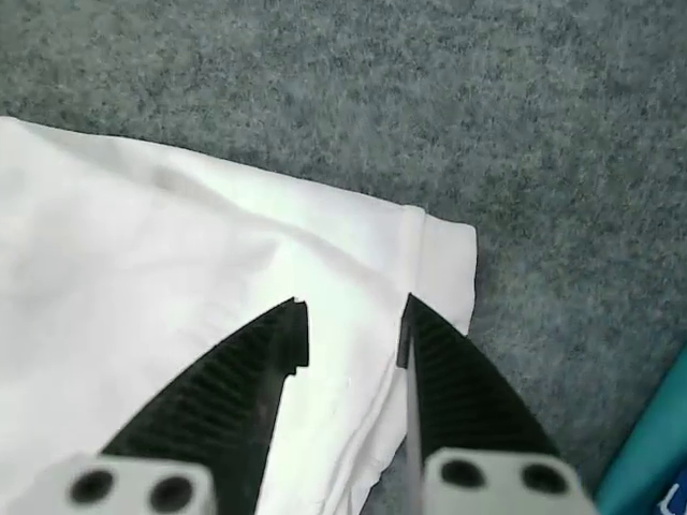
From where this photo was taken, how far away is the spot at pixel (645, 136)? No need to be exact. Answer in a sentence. The estimated depth of the spot at pixel (645, 136) from the camera is 19 centimetres.
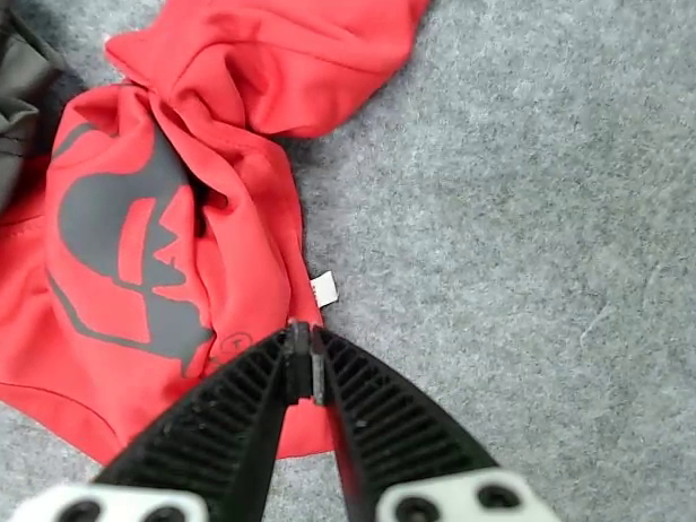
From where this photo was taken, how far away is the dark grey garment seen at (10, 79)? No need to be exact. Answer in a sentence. The estimated depth of the dark grey garment seen at (10, 79) from the camera is 18 centimetres.
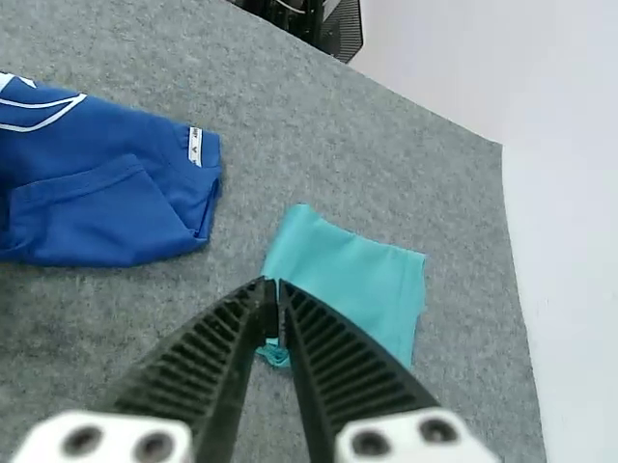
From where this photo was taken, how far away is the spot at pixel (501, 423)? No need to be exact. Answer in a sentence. The estimated depth of the spot at pixel (501, 423) from the camera is 49 centimetres.
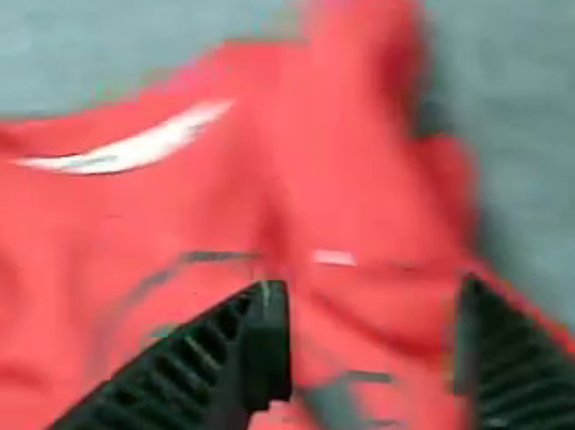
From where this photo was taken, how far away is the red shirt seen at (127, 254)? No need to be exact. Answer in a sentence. The estimated depth of the red shirt seen at (127, 254) from the camera is 31 centimetres.
